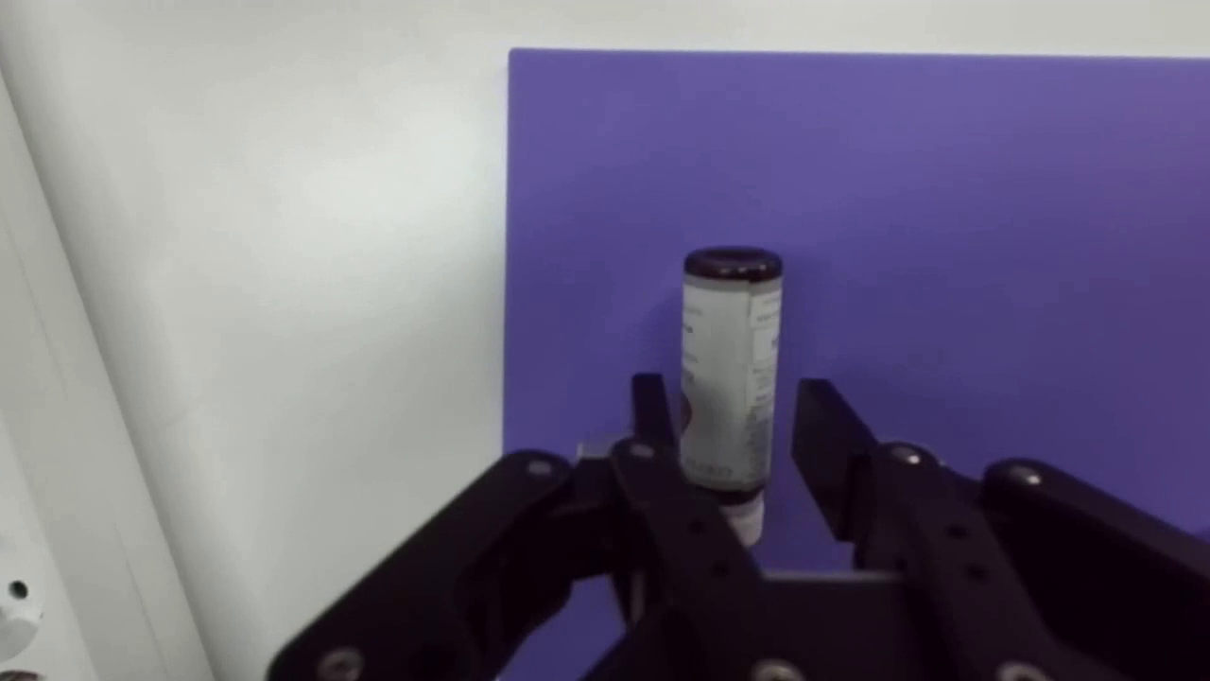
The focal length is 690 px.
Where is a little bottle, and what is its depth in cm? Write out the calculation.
Location: (727, 378)
Opposite edges: (683, 394), (775, 398)
Size in pixels = √((775 - 683)² + (398 - 394)²) = 92 px
Physical size ≈ 2.3 cm
Distance = focal length · physical size / size in pixels = 690 · 2.3 / 92 = 17.2 cm
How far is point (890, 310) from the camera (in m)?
0.195
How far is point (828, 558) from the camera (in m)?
0.206
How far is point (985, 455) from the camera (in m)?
0.199
